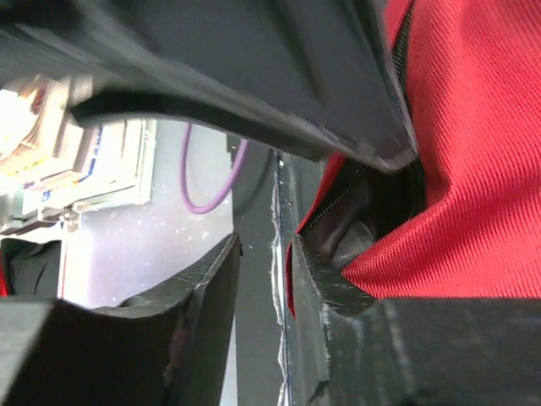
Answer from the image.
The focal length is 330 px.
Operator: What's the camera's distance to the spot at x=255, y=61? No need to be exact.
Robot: 3 inches.
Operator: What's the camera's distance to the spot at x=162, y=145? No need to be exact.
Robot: 16 inches.
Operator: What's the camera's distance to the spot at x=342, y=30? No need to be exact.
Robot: 3 inches.
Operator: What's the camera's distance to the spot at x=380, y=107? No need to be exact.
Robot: 4 inches.
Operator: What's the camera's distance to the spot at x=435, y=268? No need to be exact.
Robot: 5 inches.
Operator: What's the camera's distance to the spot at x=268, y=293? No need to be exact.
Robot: 11 inches.
